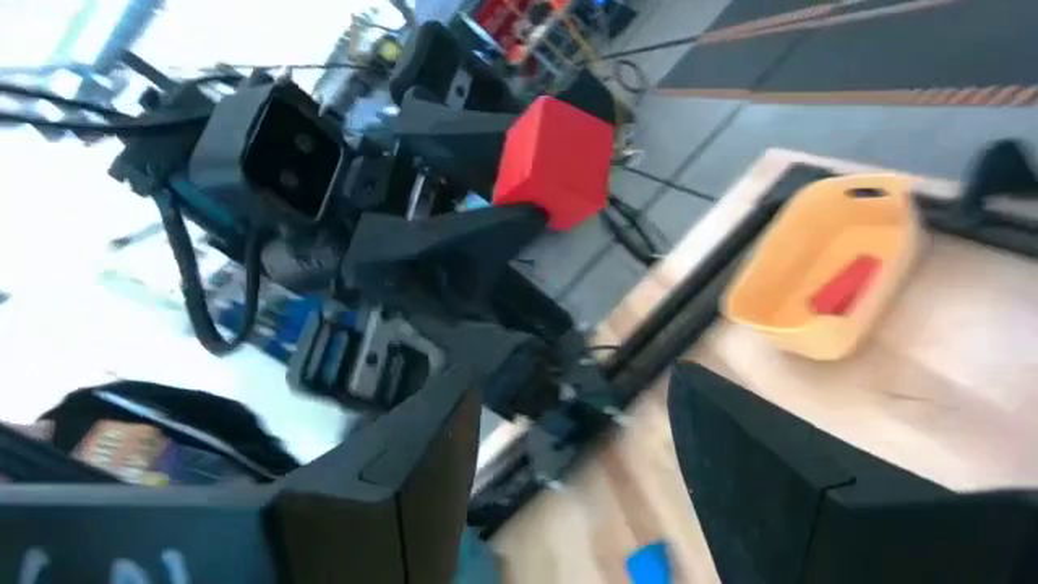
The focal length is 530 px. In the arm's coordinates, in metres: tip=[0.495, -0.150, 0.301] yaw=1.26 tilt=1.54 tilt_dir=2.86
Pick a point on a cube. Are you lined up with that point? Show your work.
Cube: at (553, 159)
Going straight down, the gripper lands: below the image
Error right in the image ≈ 0.024 m
Error up in the image ≈ 0.079 m
Image right, in the arm's axes = (cos(yaw), sin(yaw)) = (cos(1.26), sin(1.26)) = (0.306, 0.952)
Image up, in the arm's axes = (-sin(yaw), cos(yaw)) = (-0.952, 0.306)
Move = error right × image right + error up × image up = 0.024 × (0.306, 0.952) + 0.079 × (-0.952, 0.306) = (-0.068, 0.047) m
Target = tip + move = (0.495, -0.150) + (-0.068, 0.047) = (0.427, -0.103) m
Distance to move = √((-0.068)² + 0.047²) = 0.083 m
Lined up (within 0.02 m)? 0.083 ≥ 0.02, so no
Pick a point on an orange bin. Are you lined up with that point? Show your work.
Orange bin: at (827, 278)
Going straight down, the gripper lands: below the image
Error right in the image ≈ 0.101 m
Error up in the image ≈ 0.345 m
Image right, in the arm's axes = (cos(yaw), sin(yaw)) = (cos(1.26), sin(1.26)) = (0.306, 0.952)
Image up, in the arm's axes = (-sin(yaw), cos(yaw)) = (-0.952, 0.306)
Move = error right × image right + error up × image up = 0.101 × (0.306, 0.952) + 0.345 × (-0.952, 0.306) = (-0.298, 0.202) m
Target = tip + move = (0.495, -0.150) + (-0.298, 0.202) = (0.197, 0.052) m
Distance to move = √((-0.298)² + 0.202²) = 0.360 m
Lined up (within 0.02 m)? 0.360 ≥ 0.02, so no
